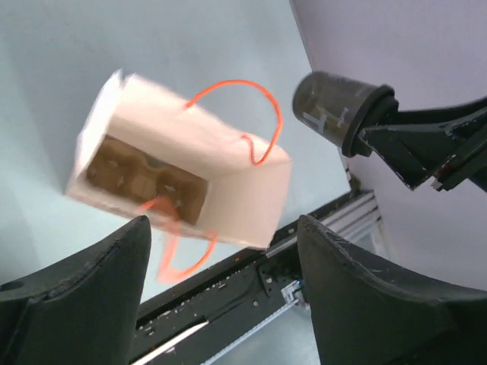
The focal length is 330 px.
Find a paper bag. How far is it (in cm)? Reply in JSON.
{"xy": [159, 148], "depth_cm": 48.7}
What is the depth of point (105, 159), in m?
0.511
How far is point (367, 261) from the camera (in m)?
0.091
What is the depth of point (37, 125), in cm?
50.3
